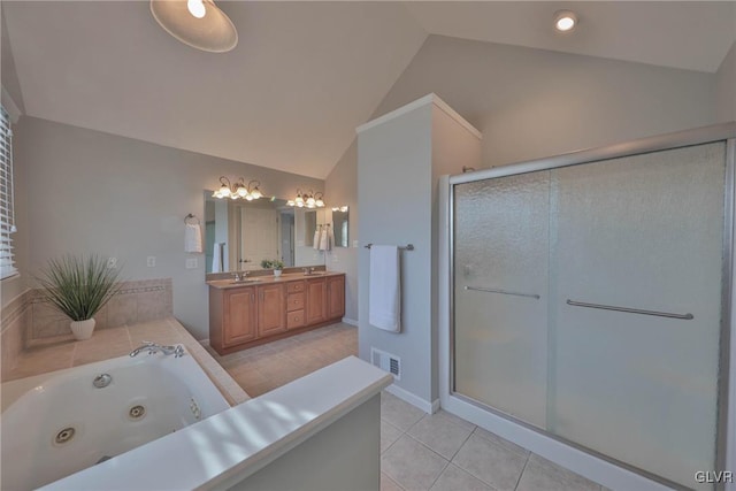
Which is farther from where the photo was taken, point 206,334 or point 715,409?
point 206,334

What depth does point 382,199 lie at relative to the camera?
2418 millimetres

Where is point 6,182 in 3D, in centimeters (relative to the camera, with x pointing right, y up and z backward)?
(-226, 40, -168)

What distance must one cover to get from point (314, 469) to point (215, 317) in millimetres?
2839

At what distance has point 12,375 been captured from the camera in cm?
164

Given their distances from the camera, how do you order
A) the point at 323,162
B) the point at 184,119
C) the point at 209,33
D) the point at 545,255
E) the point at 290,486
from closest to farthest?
1. the point at 290,486
2. the point at 209,33
3. the point at 545,255
4. the point at 184,119
5. the point at 323,162

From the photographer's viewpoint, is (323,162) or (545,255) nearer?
(545,255)

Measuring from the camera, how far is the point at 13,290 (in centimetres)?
186

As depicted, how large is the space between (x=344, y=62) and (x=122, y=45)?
194cm

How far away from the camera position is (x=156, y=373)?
5.77 feet

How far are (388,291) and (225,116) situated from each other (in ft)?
8.31

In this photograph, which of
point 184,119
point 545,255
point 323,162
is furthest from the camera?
point 323,162

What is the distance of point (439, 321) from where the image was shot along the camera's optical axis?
7.06 ft

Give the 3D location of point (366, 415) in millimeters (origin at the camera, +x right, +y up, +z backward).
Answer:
(-6, -567, -894)

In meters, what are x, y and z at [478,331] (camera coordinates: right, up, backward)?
(0.85, -0.66, -2.04)

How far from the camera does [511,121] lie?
2633mm

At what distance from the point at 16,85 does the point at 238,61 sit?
1579 mm

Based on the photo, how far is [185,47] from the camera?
2.22 metres

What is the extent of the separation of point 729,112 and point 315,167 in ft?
13.0

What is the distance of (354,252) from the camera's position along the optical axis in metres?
4.13

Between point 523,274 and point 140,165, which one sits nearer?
point 523,274

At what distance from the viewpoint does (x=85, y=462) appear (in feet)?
4.87

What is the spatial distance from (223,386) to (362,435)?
3.23ft
